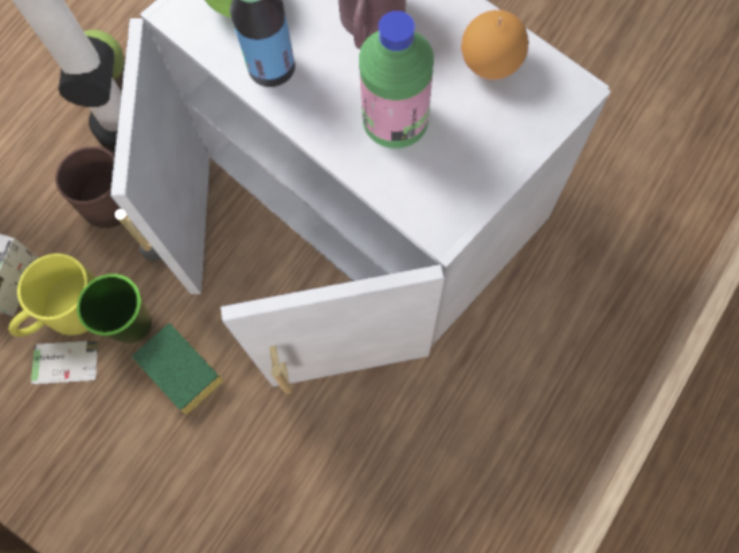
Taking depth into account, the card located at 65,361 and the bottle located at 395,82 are 631 mm apart.
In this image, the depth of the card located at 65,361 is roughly 1014 mm.
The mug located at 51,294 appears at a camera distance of 1043 mm.
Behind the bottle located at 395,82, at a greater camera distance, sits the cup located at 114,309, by 373 mm.
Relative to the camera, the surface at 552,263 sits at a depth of 1042 mm.
